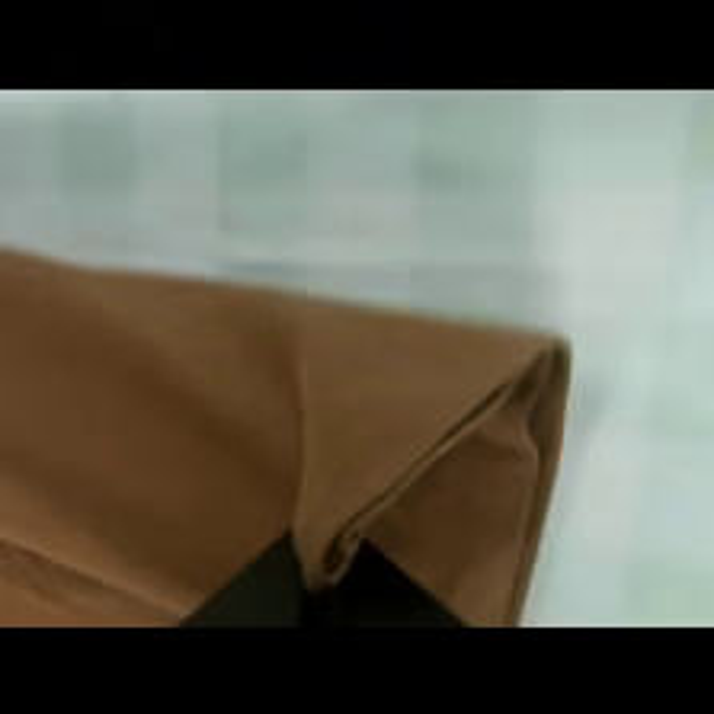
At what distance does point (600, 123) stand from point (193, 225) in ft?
0.480

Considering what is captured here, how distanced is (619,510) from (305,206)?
0.145 metres

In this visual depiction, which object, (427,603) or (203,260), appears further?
(203,260)

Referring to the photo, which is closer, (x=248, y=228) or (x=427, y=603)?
(x=427, y=603)

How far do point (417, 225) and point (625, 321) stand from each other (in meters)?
0.071

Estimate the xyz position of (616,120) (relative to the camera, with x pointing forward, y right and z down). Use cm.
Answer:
(21.4, 7.2, -6.6)

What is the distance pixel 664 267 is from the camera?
0.712 ft

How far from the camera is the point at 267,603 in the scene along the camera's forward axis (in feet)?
0.447

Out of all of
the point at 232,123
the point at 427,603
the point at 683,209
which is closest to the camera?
the point at 427,603

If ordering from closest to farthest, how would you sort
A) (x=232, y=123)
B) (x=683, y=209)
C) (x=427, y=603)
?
1. (x=427, y=603)
2. (x=683, y=209)
3. (x=232, y=123)

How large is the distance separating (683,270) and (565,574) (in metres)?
0.104

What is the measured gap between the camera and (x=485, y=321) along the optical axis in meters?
0.244

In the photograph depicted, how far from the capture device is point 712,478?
0.732ft

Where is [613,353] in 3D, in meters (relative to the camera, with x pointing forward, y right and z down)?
(0.228, 0.077, -0.001)

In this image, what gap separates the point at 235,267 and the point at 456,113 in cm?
9.7

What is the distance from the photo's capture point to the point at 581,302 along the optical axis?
228mm

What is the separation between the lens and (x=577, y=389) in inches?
9.23

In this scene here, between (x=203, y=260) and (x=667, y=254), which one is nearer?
(x=667, y=254)

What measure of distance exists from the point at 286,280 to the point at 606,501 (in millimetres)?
132

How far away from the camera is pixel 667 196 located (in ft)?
0.699

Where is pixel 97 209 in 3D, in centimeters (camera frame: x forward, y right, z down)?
(29.8, -10.6, -6.0)

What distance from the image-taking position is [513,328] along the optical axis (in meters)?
0.240

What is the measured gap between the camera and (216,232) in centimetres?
27.7
